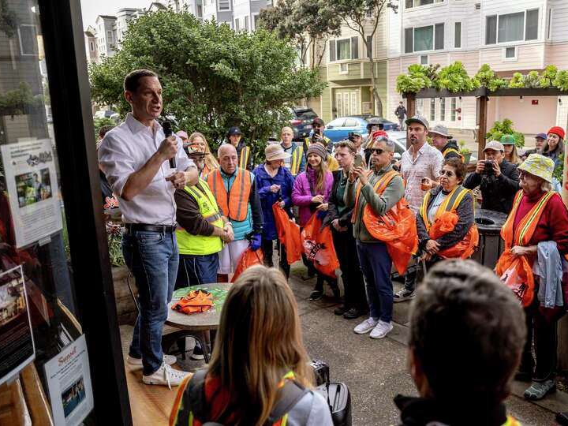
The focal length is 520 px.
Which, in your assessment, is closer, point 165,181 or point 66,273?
point 66,273

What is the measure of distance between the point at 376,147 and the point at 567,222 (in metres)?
2.13

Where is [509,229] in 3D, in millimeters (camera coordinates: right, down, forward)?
(1977, 149, 4449)

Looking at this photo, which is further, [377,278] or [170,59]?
[170,59]

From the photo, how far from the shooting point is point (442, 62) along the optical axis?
104ft

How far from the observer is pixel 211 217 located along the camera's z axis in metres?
5.15

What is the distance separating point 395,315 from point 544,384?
2059 millimetres

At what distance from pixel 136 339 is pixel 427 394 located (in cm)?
343

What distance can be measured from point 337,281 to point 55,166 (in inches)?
192

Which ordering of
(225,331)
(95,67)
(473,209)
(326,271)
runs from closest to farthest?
(225,331) → (473,209) → (326,271) → (95,67)

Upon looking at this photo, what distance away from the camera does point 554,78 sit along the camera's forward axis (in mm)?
8834

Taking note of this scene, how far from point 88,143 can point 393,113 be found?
110 feet

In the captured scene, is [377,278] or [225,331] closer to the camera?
[225,331]

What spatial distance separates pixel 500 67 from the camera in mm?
28927

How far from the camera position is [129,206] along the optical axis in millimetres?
3529

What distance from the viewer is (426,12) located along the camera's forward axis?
3155cm

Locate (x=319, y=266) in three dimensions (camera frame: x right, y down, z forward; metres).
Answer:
(0.46, 0.68, 6.56)

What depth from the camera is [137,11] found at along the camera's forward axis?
1229 centimetres

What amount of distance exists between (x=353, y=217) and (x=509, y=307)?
14.6ft

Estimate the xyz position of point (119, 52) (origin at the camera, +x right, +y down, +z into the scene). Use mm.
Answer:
(-3455, -3381, 11088)

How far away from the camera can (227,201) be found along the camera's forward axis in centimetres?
573

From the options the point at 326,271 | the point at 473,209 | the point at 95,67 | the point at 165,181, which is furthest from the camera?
the point at 95,67

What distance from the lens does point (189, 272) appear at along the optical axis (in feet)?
17.1
